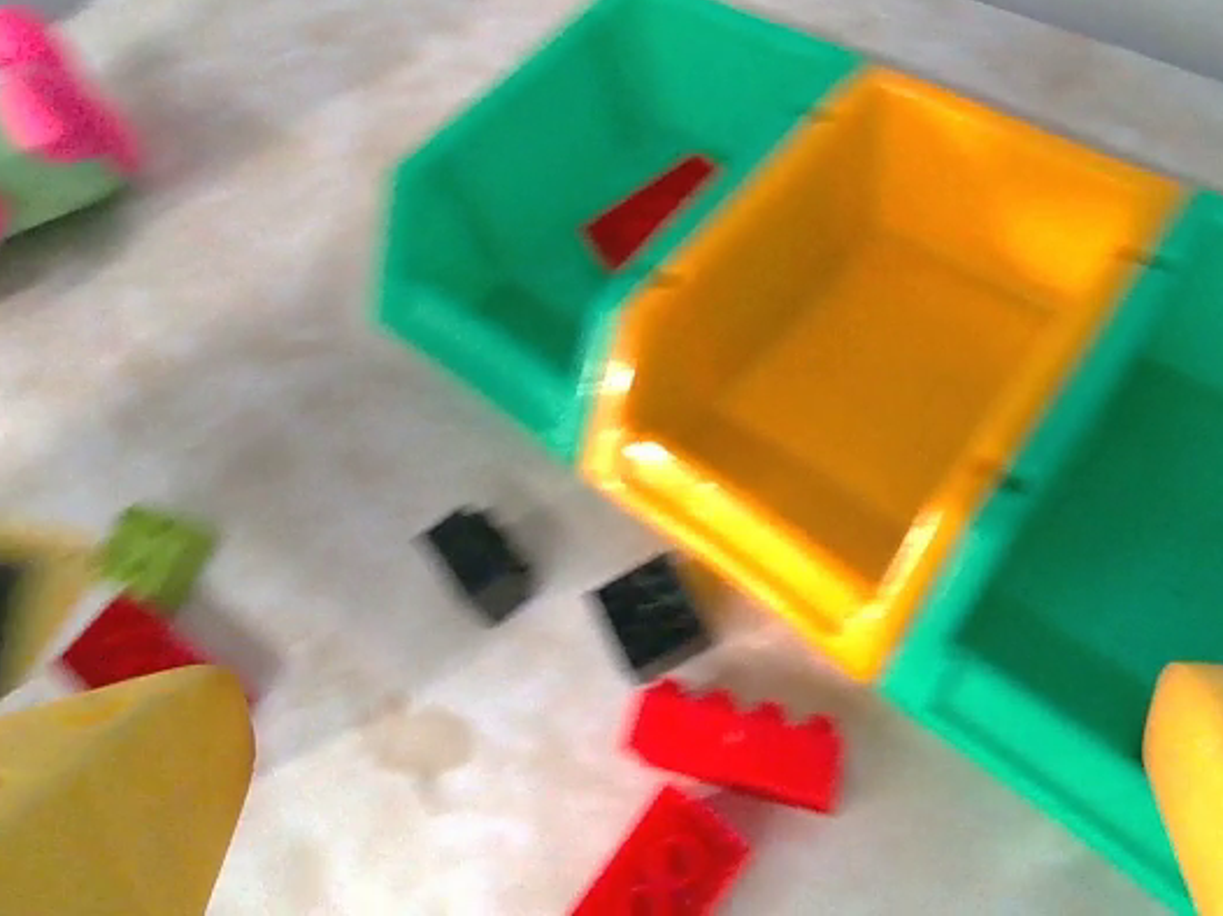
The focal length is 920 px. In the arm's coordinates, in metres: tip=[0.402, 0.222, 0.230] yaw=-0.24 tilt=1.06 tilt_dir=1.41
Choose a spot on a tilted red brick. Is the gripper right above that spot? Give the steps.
Tilted red brick: pixel (649, 210)
Where the gripper would land: (801, 897)
Error right in the image ≈ -0.044 m
Error up in the image ≈ 0.252 m
Image right, in the arm's axes = (cos(yaw), sin(yaw)) = (cos(-0.24), sin(-0.24)) = (0.971, -0.238)
Image up, in the arm's axes = (-sin(yaw), cos(yaw)) = (0.238, 0.971)
Move = error right × image right + error up × image up = -0.044 × (0.971, -0.238) + 0.252 × (0.238, 0.971) = (0.017, 0.255) m
Goal = tip + move = (0.402, 0.222) + (0.017, 0.255) = (0.419, 0.477) m
Length of the move = √(0.017² + 0.255²) = 0.256 m
Lined up (within 0.02 m)? 0.256 ≥ 0.02, so no
